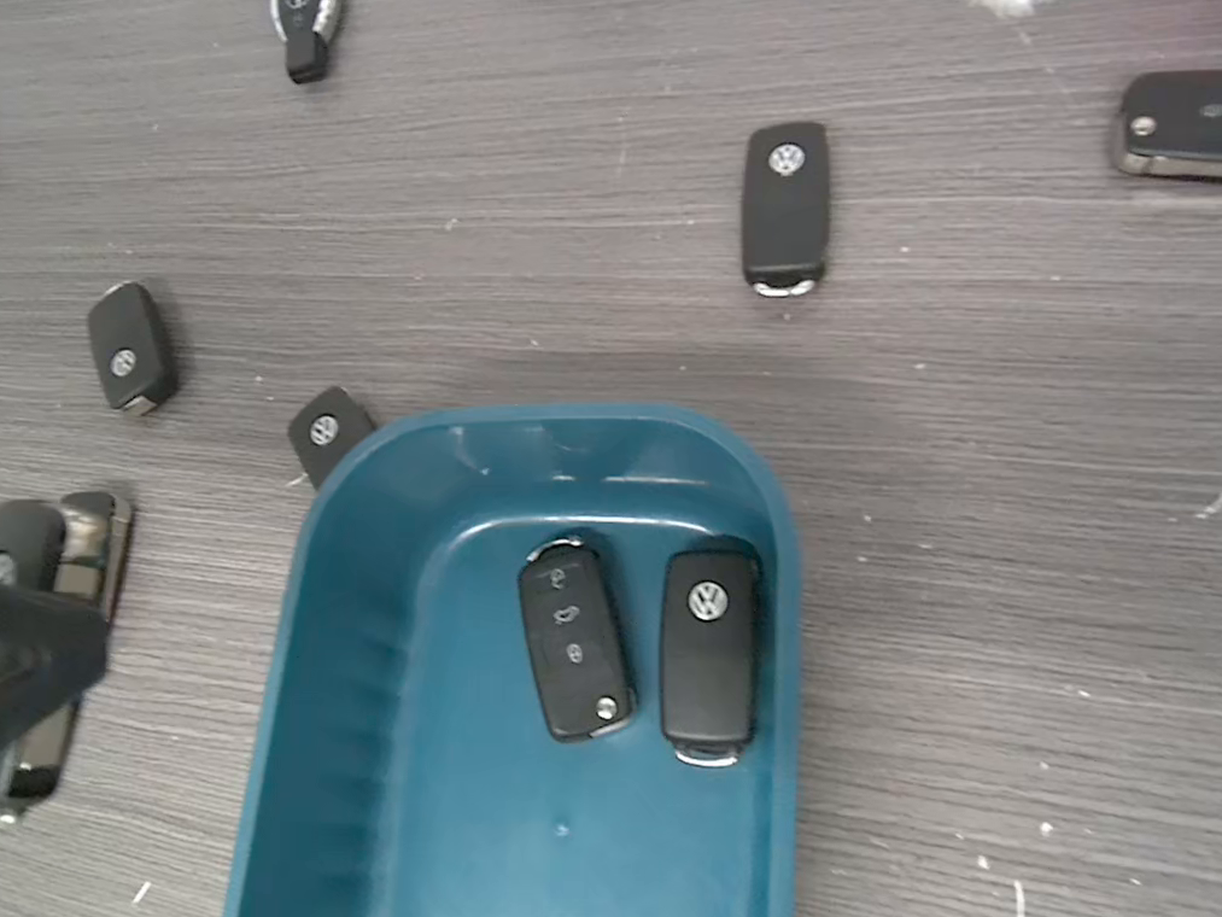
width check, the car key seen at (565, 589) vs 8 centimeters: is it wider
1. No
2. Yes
1.
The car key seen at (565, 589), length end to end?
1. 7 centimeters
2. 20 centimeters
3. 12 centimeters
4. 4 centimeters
1.
